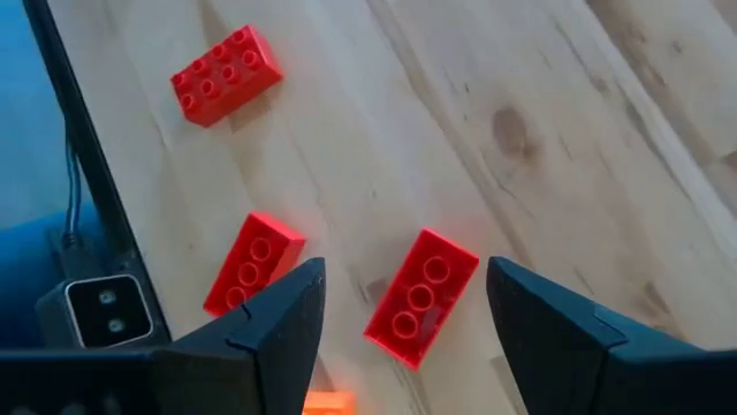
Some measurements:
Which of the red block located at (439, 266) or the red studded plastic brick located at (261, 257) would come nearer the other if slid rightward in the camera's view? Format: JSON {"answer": "the red studded plastic brick"}
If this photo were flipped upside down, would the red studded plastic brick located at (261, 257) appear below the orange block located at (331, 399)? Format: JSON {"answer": "yes"}
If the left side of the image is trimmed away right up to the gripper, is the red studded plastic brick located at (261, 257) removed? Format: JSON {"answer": "yes"}
